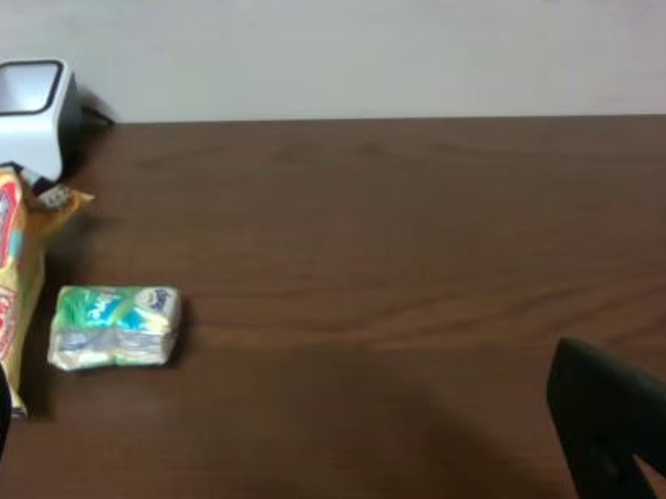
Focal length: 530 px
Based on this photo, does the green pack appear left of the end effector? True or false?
true
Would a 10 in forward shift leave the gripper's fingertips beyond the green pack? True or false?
true
